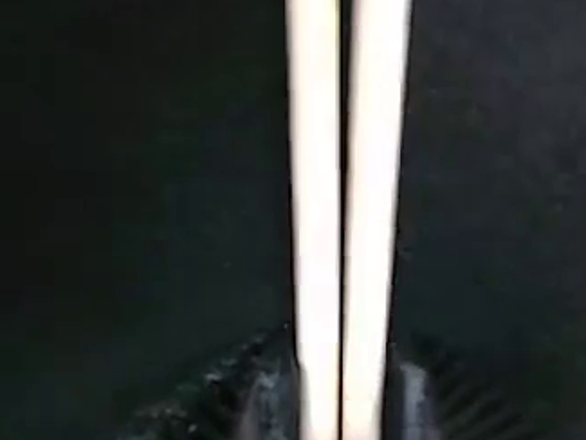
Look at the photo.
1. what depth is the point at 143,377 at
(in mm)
It's roughly 121 mm from the lens.
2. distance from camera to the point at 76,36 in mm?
The point at 76,36 sits about 101 mm away.
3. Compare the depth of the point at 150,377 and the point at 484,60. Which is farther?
The point at 150,377, I'd say.
